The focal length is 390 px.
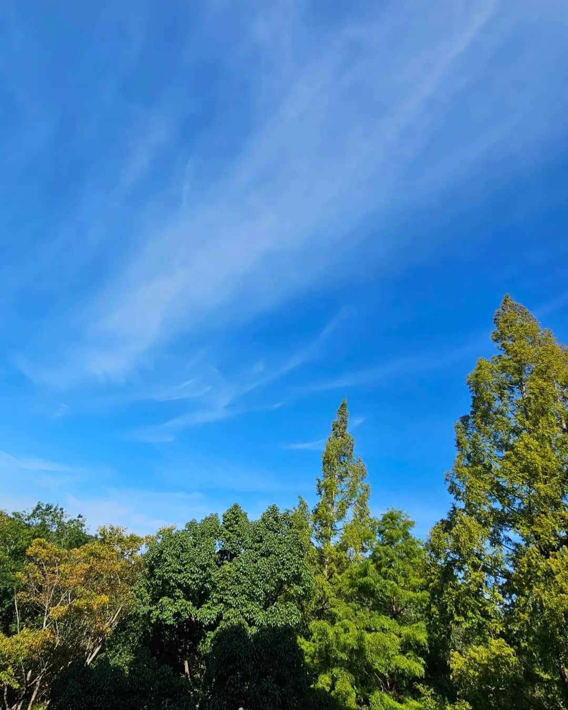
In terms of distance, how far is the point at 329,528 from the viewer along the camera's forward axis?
17641 mm

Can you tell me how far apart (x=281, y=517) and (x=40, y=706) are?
1496 cm

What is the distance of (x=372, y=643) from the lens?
11539 millimetres

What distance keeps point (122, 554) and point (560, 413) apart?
20.8 m

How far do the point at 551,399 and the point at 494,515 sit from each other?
3.28 meters

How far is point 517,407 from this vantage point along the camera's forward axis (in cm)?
1062

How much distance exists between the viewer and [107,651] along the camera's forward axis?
68.4 ft

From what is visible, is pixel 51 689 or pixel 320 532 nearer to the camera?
pixel 51 689

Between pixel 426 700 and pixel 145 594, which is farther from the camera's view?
pixel 145 594

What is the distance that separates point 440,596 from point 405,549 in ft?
15.0

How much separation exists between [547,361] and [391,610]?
10203mm

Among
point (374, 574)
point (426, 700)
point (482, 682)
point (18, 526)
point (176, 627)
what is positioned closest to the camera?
point (482, 682)

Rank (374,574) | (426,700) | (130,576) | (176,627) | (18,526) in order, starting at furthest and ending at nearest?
(18,526) > (130,576) > (176,627) > (374,574) > (426,700)

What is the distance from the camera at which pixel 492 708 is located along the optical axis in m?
8.38

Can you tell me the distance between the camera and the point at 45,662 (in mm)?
17312

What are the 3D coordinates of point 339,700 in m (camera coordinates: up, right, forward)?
(-10.39, 1.67, 11.67)

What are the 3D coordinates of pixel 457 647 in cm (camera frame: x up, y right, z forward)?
(-1348, 802, 1792)

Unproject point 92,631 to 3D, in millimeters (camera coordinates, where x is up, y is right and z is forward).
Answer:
(-13442, -9324, 18891)

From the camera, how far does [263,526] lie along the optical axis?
15.4m

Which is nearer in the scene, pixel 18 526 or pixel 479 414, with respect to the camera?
pixel 479 414

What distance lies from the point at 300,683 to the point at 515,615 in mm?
5108

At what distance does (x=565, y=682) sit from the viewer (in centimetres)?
790

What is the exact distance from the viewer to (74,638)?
19047mm
